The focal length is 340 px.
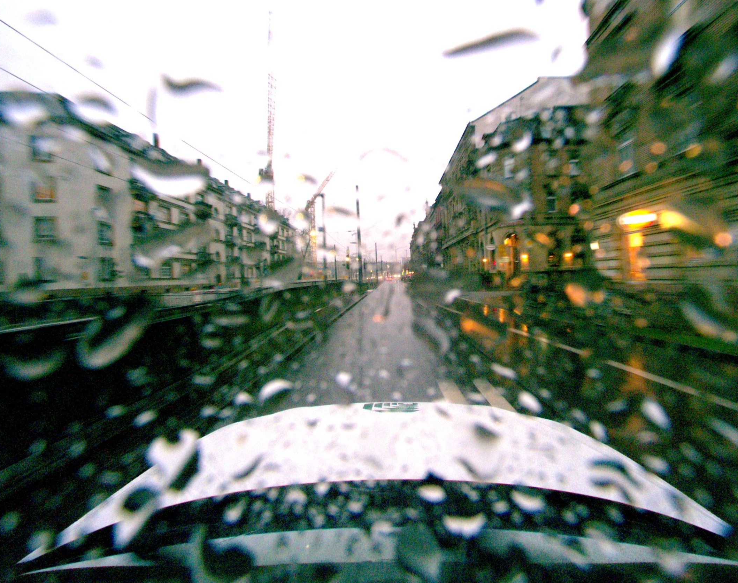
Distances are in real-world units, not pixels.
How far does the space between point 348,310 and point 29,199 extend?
98.5 ft

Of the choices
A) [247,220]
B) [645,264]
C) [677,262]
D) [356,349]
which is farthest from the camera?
[247,220]

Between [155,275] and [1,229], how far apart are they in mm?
10515

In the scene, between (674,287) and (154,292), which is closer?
(674,287)

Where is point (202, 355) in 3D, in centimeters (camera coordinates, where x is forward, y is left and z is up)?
(466, 221, -83)

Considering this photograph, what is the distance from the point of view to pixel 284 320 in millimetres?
8558

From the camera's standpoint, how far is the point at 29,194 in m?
27.8

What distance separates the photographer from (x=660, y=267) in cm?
1248

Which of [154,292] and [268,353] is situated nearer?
[268,353]

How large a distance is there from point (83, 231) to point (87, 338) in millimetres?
24106

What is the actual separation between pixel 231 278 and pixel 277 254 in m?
22.4

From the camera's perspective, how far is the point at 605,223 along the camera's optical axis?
15525 millimetres

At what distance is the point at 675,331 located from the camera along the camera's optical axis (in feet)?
25.0

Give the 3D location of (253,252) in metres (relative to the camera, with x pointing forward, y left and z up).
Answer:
(62.69, 21.03, 7.10)

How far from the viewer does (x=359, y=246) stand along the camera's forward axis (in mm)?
32858

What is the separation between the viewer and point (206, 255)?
47.1 meters

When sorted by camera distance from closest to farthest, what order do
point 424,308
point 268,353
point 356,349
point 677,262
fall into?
1. point 268,353
2. point 356,349
3. point 677,262
4. point 424,308

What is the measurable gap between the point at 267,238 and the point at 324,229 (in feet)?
193

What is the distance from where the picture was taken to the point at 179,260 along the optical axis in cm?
4149

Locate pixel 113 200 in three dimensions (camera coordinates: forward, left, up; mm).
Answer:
(32023, 23479, 8380)

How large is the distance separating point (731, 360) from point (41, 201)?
130 feet

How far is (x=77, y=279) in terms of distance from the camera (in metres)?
28.4

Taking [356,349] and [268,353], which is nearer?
[268,353]
